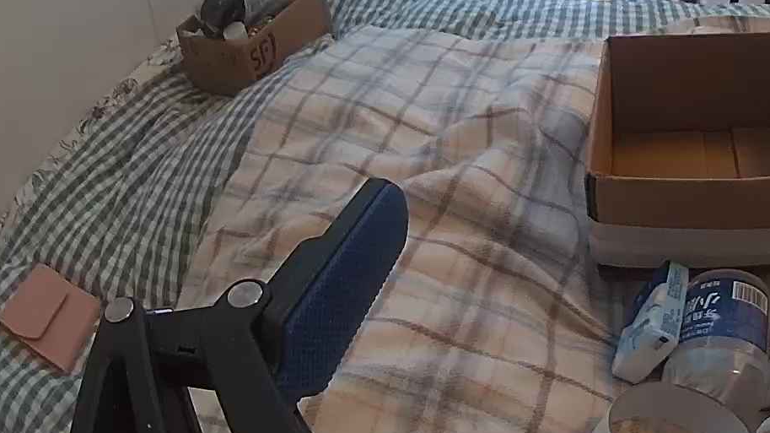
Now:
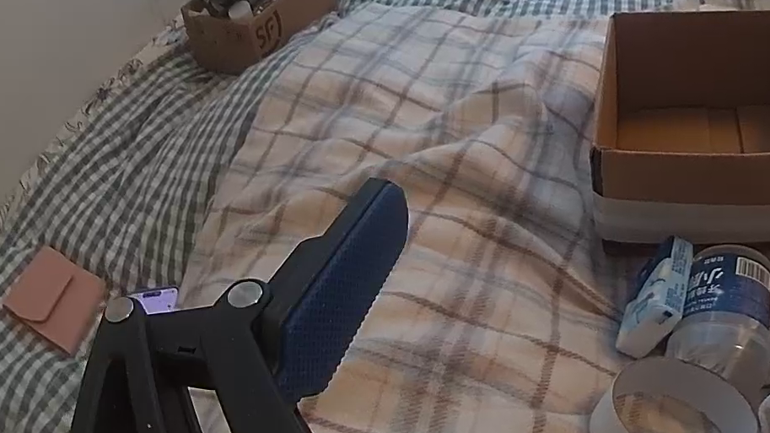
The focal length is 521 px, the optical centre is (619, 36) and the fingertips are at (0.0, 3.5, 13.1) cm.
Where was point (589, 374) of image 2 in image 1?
[585, 399]
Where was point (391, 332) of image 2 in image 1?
[386, 359]
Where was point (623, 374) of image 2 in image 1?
[620, 399]
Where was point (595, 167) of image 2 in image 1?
[590, 192]
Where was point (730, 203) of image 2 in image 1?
[726, 227]
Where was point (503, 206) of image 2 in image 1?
[498, 232]
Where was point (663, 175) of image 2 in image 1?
[658, 201]
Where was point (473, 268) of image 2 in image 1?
[468, 295]
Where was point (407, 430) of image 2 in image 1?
out of view
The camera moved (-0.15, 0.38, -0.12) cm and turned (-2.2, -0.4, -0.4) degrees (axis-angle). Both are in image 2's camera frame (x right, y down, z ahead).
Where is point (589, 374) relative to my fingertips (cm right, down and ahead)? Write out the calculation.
Same point in image 1: (585, 399)
Lens distortion: too large to triangulate
Depth ≈ 24.5 cm
Right of the camera ≈ -1.7 cm
Down from the camera ≈ 18.7 cm
From the fingertips = (right, down, depth) − fingertips = (-1.7, 18.7, 24.5) − (0.0, 3.5, 13.1) = (-1.7, 15.2, 11.4) cm
Between the fingers? no
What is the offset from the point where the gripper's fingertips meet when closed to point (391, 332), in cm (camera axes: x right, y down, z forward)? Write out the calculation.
Same point in image 1: (386, 359)
Lens distortion: too large to triangulate
Depth ≈ 21.2 cm
Right of the camera ≈ -11.4 cm
Down from the camera ≈ 14.9 cm
From the fingertips = (right, down, depth) − fingertips = (-11.4, 14.9, 21.2) − (0.0, 3.5, 13.1) = (-11.4, 11.4, 8.1) cm
Between the fingers? no
